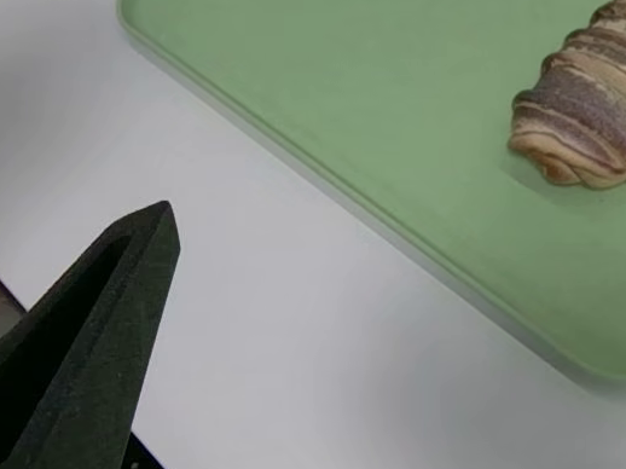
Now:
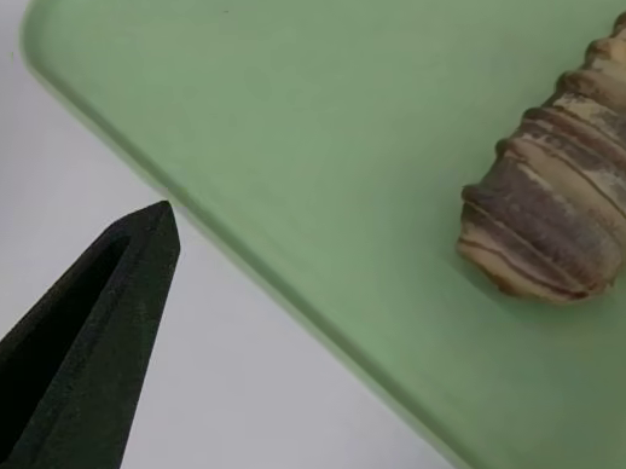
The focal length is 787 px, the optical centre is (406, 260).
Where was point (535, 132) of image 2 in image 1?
[578, 45]
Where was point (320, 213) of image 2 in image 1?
[383, 132]
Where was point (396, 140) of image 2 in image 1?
[450, 77]
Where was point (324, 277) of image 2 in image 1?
[387, 182]
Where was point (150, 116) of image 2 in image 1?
[230, 63]
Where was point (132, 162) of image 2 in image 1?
[210, 98]
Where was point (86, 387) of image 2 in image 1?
on the gripper
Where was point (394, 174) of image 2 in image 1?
[448, 102]
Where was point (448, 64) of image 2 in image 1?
[494, 20]
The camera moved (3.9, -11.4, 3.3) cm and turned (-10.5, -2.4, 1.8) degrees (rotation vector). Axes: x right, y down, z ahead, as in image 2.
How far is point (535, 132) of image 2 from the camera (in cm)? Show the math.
Match in image 1: (578, 45)
Lens distortion: small
Without the rotation = (578, 45) rotated by (10.5, 2.4, -1.8) degrees = (617, -130)
Disparity in y = -130 - 132 = -262 px
Pixels from centre = -130 - 260 = -390 px
Depth = (focal length * move down - pixels from centre * move ahead) / disparity = (787 * (-11.4) - (-390) * 3.3) / (-262) = (-8971.8 - (-1287)) / (-262) = -7684.8 / (-262) = 29.3 cm
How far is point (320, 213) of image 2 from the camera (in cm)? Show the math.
Match in image 1: (383, 132)
Lens distortion: small
Without the rotation = (383, 132) rotated by (10.5, 2.4, -1.8) degrees = (409, -22)
Disparity in y = -22 - 213 = -235 px
Pixels from centre = -22 - 260 = -282 px
Depth = (focal length * move down - pixels from centre * move ahead) / disparity = (787 * (-11.4) - (-282) * 3.3) / (-235) = (-8971.8 - (-930.6)) / (-235) = -8041.2 / (-235) = 34.2 cm
